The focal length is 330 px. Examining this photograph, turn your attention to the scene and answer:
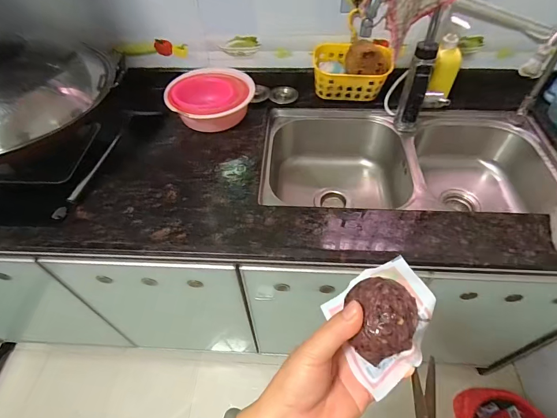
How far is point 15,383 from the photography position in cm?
118.6

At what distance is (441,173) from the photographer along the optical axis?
108.0 cm

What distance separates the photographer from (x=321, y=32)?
92.9 cm

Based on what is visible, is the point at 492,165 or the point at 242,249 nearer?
the point at 242,249

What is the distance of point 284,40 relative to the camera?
940 millimetres

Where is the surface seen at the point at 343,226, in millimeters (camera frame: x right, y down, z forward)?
(135, 36, 689)

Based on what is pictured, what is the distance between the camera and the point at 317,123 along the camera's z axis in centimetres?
98.1

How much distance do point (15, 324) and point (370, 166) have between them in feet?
4.81

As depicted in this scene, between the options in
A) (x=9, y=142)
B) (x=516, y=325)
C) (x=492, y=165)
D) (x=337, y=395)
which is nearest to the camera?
(x=337, y=395)

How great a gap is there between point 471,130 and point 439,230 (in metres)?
0.49

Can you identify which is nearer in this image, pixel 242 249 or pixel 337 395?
pixel 337 395

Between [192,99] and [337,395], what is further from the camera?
[192,99]

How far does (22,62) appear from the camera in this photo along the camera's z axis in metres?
0.67

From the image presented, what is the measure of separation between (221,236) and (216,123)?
0.36 metres

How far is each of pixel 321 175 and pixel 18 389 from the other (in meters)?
1.29

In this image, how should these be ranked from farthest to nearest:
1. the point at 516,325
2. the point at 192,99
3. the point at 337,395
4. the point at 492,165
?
the point at 516,325 → the point at 492,165 → the point at 192,99 → the point at 337,395

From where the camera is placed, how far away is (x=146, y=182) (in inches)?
29.94

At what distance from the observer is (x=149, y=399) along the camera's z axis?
1.26 meters

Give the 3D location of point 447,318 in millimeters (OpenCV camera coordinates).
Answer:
(715, 466, 1404)

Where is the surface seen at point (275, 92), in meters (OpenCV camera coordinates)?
(-0.010, -0.347, 0.982)

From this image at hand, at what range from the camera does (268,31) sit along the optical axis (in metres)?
0.93

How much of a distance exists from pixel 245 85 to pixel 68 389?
1.23 meters

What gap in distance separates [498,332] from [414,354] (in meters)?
1.34
